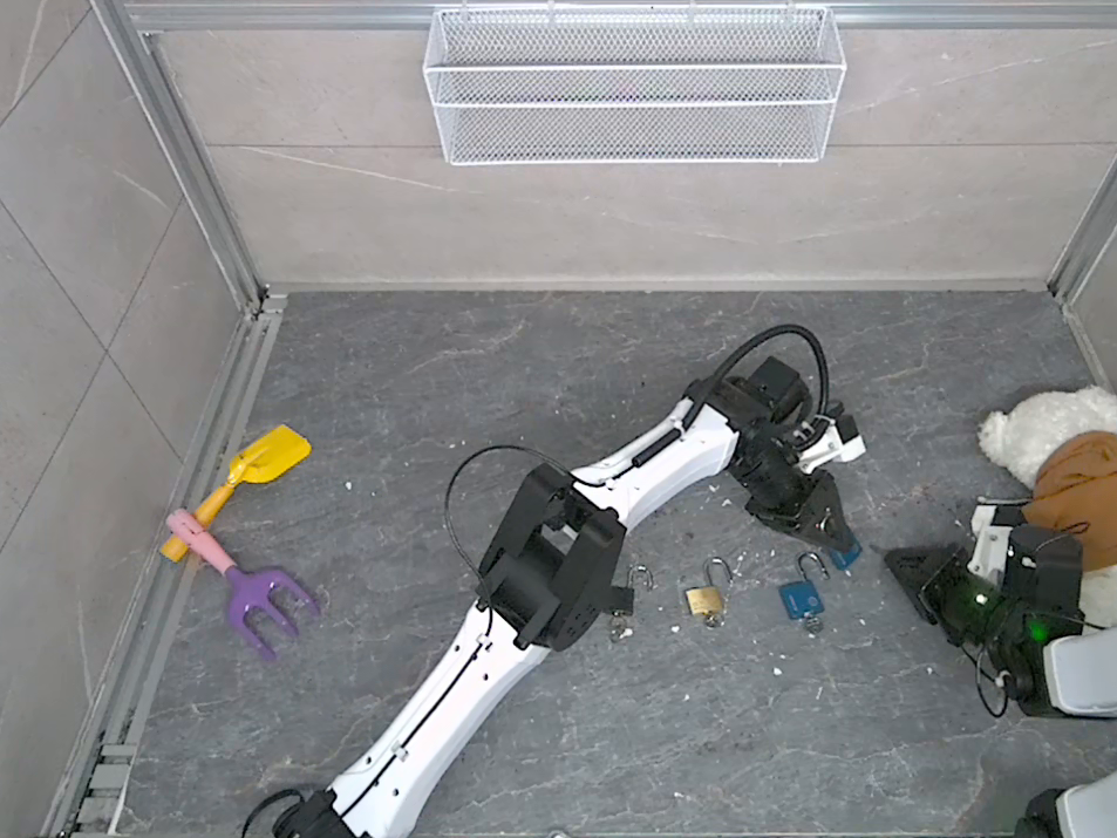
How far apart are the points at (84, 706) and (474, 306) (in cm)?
65.0
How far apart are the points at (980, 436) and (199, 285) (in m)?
1.023
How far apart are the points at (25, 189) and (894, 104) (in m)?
0.934
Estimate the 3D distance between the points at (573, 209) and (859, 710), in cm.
70.4
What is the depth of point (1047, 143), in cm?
108.7
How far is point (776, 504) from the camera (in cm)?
90.4
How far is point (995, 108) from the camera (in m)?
1.046
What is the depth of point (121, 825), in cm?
79.5
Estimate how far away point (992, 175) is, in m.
1.129
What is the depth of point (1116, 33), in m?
0.976
